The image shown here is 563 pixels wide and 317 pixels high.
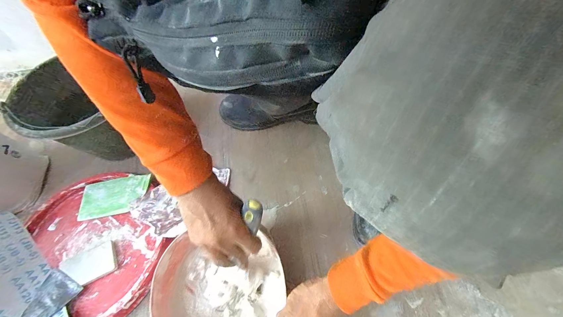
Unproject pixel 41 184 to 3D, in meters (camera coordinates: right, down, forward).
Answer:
(-0.544, 0.060, 0.549)

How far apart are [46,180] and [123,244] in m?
0.272

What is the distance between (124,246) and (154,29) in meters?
0.441

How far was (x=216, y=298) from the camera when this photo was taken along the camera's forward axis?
390mm

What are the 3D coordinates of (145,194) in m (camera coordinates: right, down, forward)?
(-0.281, 0.075, 0.499)

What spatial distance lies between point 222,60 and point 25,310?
1.786 feet

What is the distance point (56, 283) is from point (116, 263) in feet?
0.309

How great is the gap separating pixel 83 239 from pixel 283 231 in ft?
1.286

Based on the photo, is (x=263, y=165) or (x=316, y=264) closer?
(x=316, y=264)

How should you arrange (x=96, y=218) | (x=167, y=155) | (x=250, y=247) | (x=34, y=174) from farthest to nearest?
(x=34, y=174), (x=96, y=218), (x=250, y=247), (x=167, y=155)

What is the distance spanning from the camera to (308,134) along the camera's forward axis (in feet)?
1.966

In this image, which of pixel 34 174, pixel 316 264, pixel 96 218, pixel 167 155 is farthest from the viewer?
pixel 34 174

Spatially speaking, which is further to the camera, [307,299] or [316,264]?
[316,264]

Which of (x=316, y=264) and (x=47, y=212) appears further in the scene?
(x=47, y=212)

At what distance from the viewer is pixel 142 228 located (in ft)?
1.580

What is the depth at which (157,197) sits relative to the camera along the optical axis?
19.46 inches

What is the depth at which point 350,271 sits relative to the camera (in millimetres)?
295

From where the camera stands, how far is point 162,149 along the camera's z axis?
285mm

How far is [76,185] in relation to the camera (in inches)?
20.52

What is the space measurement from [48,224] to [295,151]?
1.755 ft

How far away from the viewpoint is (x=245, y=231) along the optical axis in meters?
0.329

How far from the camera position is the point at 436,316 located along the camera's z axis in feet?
1.268

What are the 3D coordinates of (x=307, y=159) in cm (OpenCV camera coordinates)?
(6.1, 0.3, 55.6)
